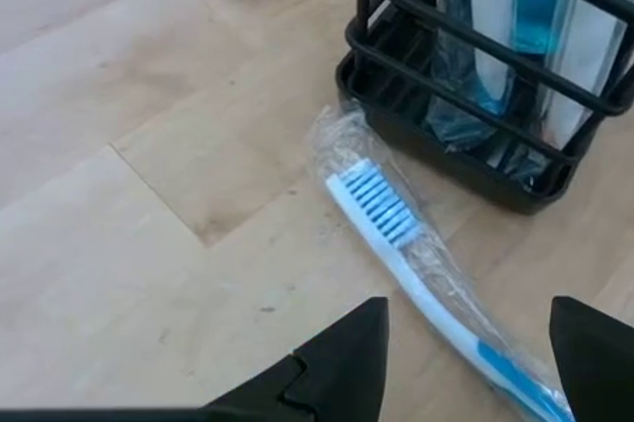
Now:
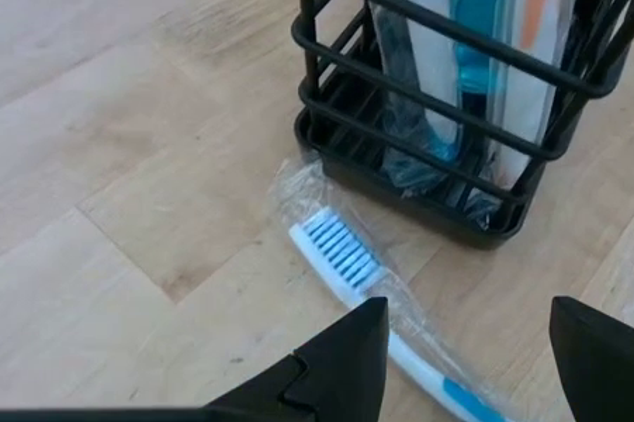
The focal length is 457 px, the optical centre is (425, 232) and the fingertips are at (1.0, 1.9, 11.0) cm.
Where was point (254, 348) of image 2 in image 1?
[286, 297]
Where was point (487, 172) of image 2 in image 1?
[536, 130]
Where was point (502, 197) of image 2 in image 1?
[552, 157]
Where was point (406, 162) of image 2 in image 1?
[451, 116]
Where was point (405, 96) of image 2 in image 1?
[459, 37]
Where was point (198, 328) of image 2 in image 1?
[230, 275]
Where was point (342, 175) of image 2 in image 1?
[383, 126]
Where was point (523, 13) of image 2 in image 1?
out of view
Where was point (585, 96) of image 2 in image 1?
out of view
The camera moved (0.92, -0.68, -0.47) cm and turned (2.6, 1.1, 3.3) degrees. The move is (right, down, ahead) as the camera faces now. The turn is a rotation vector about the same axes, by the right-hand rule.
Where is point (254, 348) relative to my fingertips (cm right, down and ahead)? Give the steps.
Same point in image 1: (286, 297)
Lens distortion: small
Corrected for the turn = (286, 297) rotated by (-2.6, -1.1, -3.3) degrees = (280, 327)
Disparity in x = 280 - 254 = 26 px
Pixels from centre = 280 - 425 = -145 px
Depth = (focal length × move right - pixels from centre × move ahead) / disparity = (457 × 0.92 - (-145) × (-0.47)) / 26 = (420.44 - 68.15) / 26 = 352.29 / 26 = 13.5 cm
Right of the camera = (x - centre x) × depth / focal length = (254 - 425) × 13.5 / 457 = -5.1 cm
Down from the camera = (y - centre y) × depth / focal length = (348 - 232) × 13.5 / 457 = 3.4 cm
From the fingertips = (right, down, depth) - fingertips = (-5.1, 3.4, 13.5) - (1.0, 1.9, 11.0) = (-6.1, 1.5, 2.5) cm
Would the fingertips close on that exact spot? no
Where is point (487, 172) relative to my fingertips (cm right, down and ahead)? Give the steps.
Same point in image 1: (536, 130)
Lens distortion: small
Corrected for the turn = (536, 130) rotated by (-2.6, -1.1, -3.3) degrees = (520, 146)
Disparity in x = 520 - 487 = 33 px
Pixels from centre = 520 - 425 = 95 px
Depth = (focal length × move right - pixels from centre × move ahead) / disparity = (457 × 0.92 - 95 × (-0.47)) / 33 = (420.44 - (-44.65)) / 33 = 465.09 / 33 = 14.1 cm
Right of the camera = (x - centre x) × depth / focal length = (487 - 425) × 14.1 / 457 = 1.9 cm
Down from the camera = (y - centre y) × depth / focal length = (172 - 232) × 14.1 / 457 = -1.9 cm
From the fingertips = (right, down, depth) - fingertips = (1.9, -1.9, 14.1) - (1.0, 1.9, 11.0) = (0.9, -3.8, 3.1) cm
Would the fingertips close on that exact spot? no
